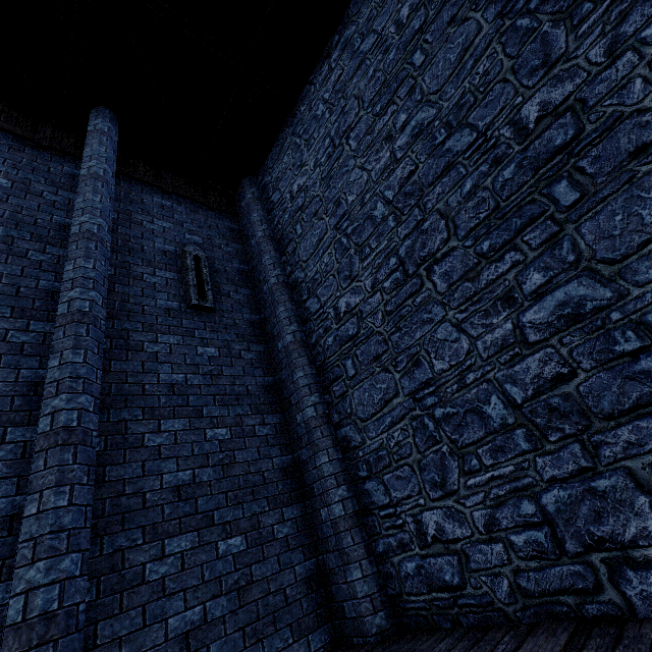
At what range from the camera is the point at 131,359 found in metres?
4.94

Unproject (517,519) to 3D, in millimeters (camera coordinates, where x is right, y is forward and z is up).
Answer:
(1917, 3271, -1937)

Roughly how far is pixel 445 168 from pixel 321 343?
3.38 meters

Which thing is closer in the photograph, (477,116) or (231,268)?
(477,116)

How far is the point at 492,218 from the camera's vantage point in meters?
3.86

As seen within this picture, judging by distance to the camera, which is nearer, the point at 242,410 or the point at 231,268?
the point at 242,410

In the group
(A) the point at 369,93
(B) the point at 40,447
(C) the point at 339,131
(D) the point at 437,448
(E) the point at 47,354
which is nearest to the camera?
(B) the point at 40,447

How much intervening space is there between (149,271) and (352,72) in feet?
17.9

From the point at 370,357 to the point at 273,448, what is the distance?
2.26m

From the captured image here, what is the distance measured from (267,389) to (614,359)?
495 centimetres

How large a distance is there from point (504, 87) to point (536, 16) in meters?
0.75

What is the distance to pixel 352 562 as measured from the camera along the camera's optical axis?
14.4ft

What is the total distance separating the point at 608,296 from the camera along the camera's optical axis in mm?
2953

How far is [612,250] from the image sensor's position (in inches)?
117

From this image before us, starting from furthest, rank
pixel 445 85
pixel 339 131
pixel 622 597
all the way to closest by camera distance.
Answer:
pixel 339 131 → pixel 445 85 → pixel 622 597

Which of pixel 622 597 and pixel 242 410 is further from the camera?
pixel 242 410

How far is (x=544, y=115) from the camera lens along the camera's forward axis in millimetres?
3570

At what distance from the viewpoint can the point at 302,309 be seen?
260 inches

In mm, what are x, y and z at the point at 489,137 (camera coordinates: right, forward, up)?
(2018, 4023, 2332)

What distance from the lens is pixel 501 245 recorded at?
374 centimetres

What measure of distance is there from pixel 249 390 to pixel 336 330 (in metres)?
1.91

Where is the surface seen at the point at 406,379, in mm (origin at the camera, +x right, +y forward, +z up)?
(1112, 4477, -734)

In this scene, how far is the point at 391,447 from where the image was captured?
14.8ft
